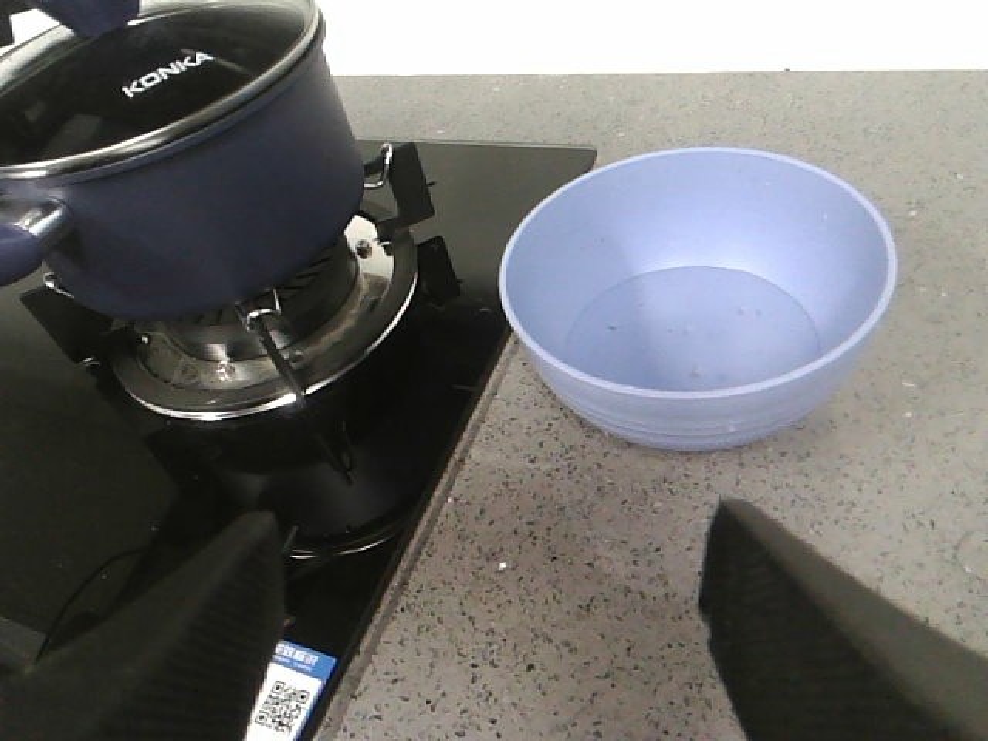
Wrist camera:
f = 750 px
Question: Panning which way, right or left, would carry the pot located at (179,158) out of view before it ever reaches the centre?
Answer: Right

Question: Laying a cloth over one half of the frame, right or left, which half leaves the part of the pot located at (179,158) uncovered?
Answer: Right

